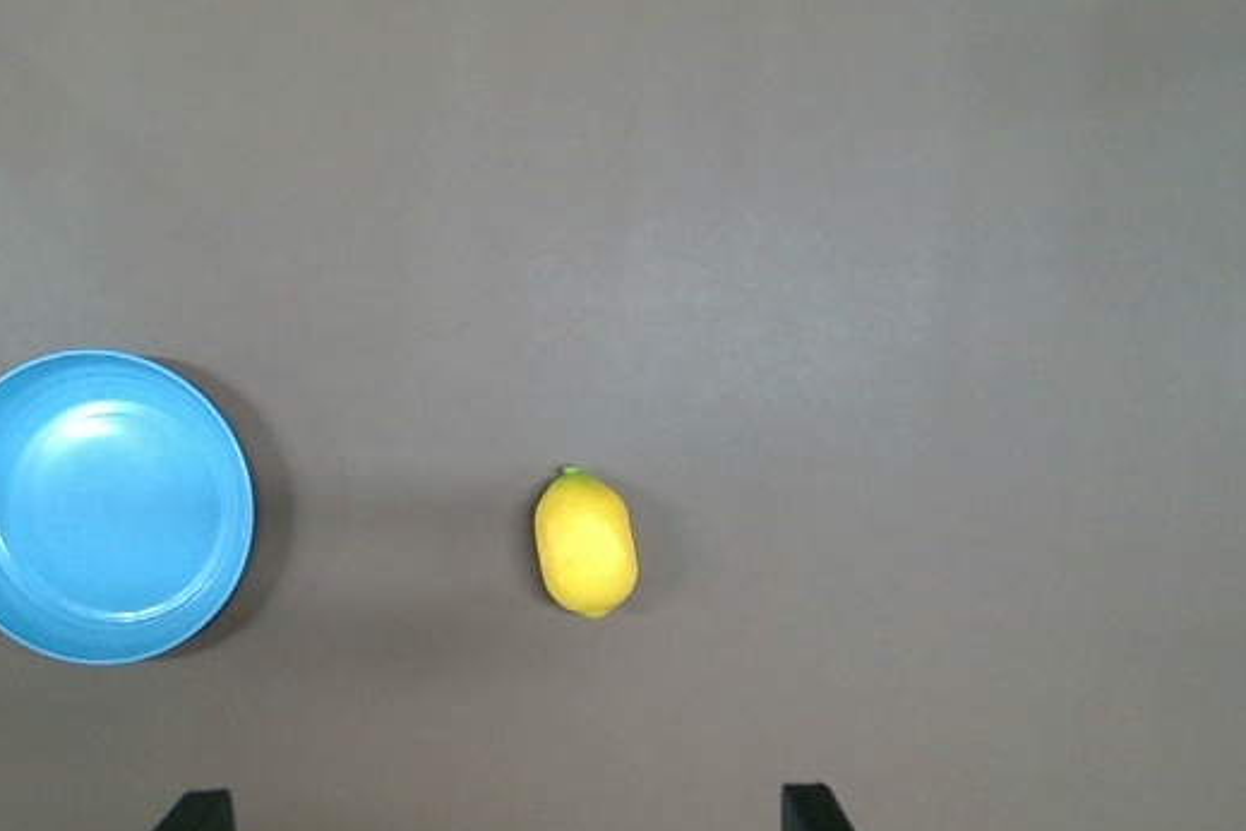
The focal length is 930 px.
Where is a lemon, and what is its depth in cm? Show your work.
Location: (584, 541)
Edge pixels: (571, 466), (598, 615)
Apparent size = sqrt((598 - 571)^2 + (615 - 466)^2) = 151 px
Actual size ≈ 9.1 cm
Distance from the camera = focal length * actual size / apparent size = 930 * 9.1 / 151 = 56.0 cm
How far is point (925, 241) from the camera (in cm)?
59.1
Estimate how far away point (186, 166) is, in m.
0.588
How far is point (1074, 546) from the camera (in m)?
0.604
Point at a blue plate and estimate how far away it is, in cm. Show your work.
Location: (94, 481)
Edge pixels: (96, 351), (96, 664)
Apparent size = 664 - 351 = 313 px
Actual size ≈ 19.6 cm
Distance from the camera = focal length * actual size / apparent size = 930 * 19.6 / 313 = 58.2 cm
